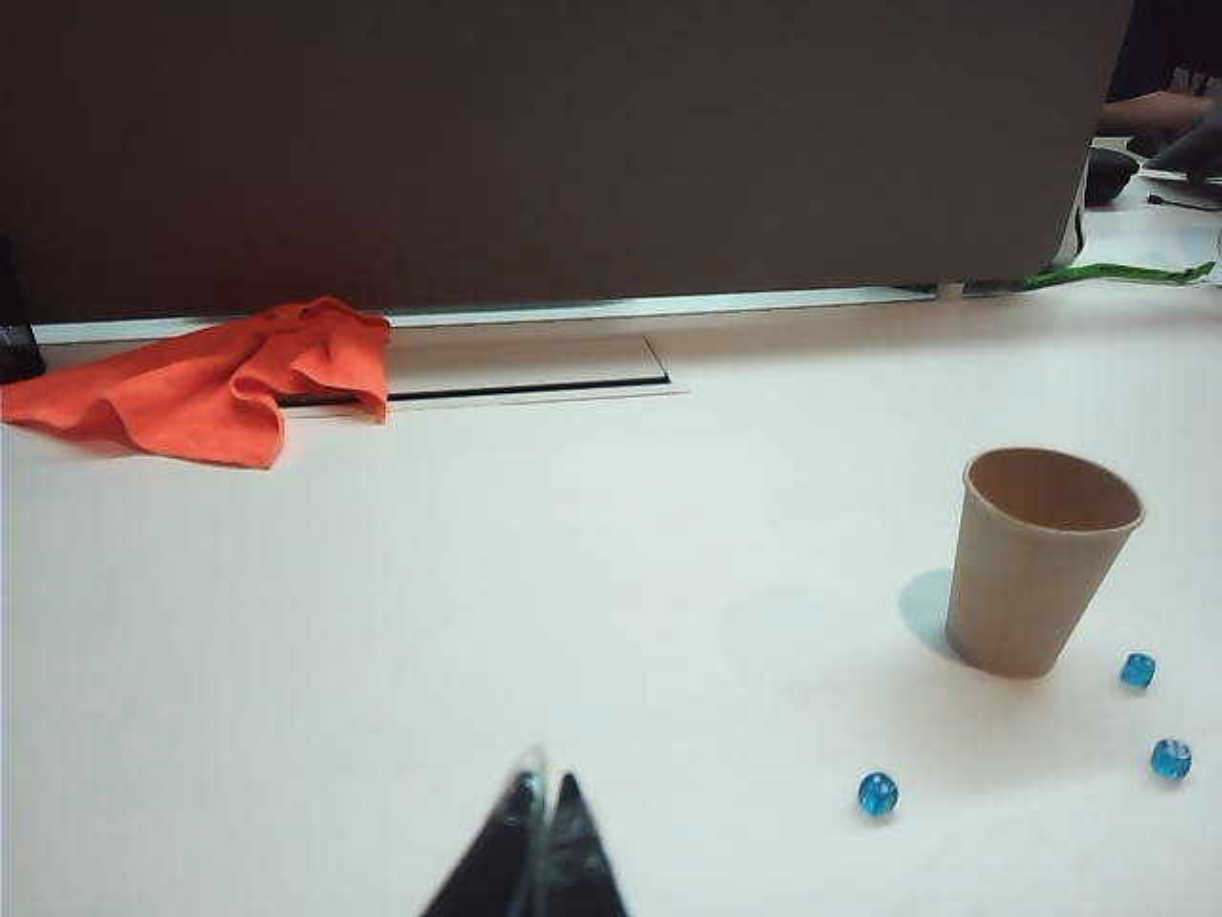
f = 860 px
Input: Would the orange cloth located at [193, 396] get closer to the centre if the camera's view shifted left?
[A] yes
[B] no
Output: A
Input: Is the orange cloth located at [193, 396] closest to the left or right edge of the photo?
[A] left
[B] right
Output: A
